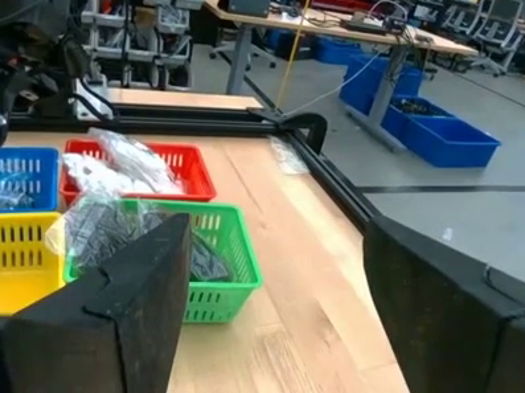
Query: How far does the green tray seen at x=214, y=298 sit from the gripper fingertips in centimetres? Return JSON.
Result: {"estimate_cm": 24.8}
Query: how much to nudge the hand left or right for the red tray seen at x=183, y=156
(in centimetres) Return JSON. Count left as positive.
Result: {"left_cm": 7.3}
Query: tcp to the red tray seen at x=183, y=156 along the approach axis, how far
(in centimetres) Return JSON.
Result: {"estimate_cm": 39.2}
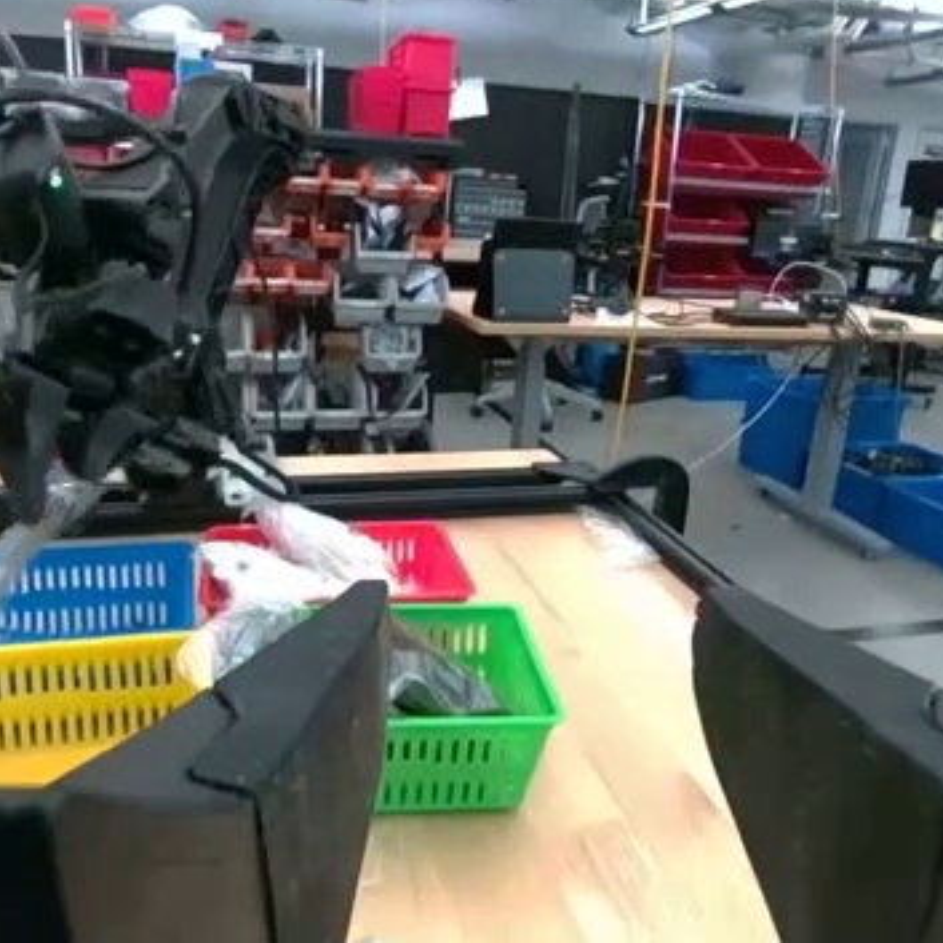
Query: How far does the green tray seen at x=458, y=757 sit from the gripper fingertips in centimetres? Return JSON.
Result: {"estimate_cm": 28.6}
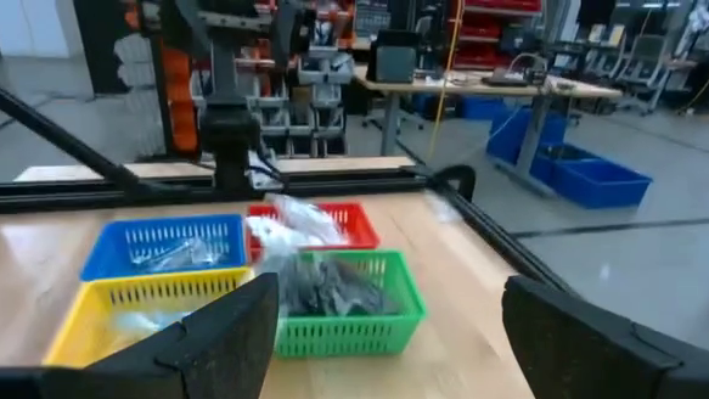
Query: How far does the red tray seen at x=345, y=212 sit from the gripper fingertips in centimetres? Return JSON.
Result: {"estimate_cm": 43.5}
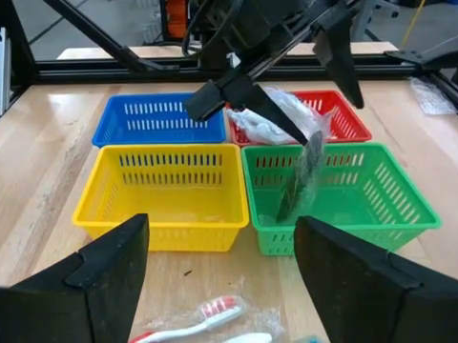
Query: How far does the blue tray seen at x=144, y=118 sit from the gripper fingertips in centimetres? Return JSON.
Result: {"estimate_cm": 35.4}
